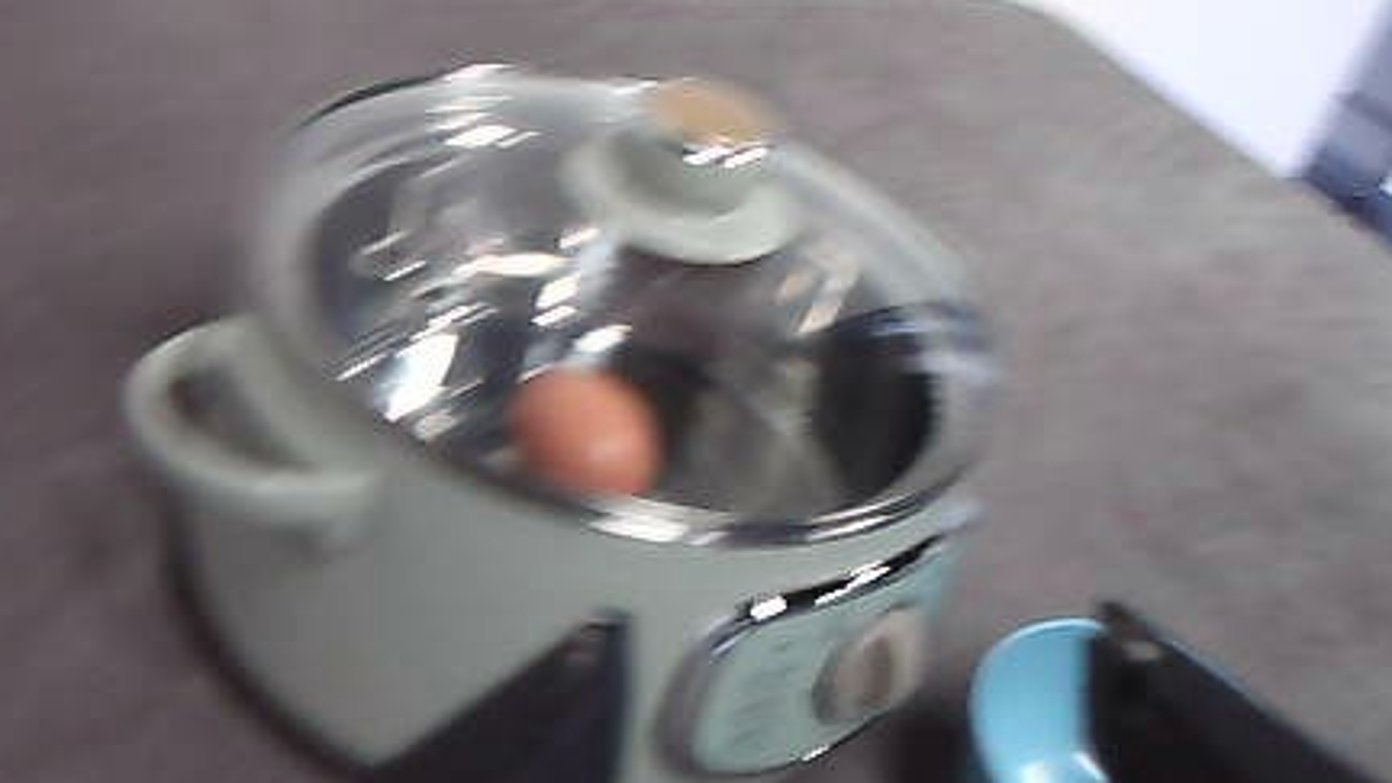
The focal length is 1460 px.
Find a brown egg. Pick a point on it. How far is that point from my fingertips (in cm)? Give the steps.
Where the fingertips would meet: at (861, 655), depth ~ 13.3 cm
Brown egg: at (584, 423), depth ~ 47.0 cm
Ahead = object depth - fingertip depth = 47.0 - 13.3 = 33.7 cm
Right of the fingertips ~ -8.9 cm
Down from the fingertips ~ -0.6 cm
Total distance = sqrt(ahead**2 + right**2 + down**2) = sqrt(33.7**2 + (-8.9)**2 + (-0.6)**2) = 34.9 cm
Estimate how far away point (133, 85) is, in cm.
69.6
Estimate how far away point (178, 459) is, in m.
0.359
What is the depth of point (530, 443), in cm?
47.0
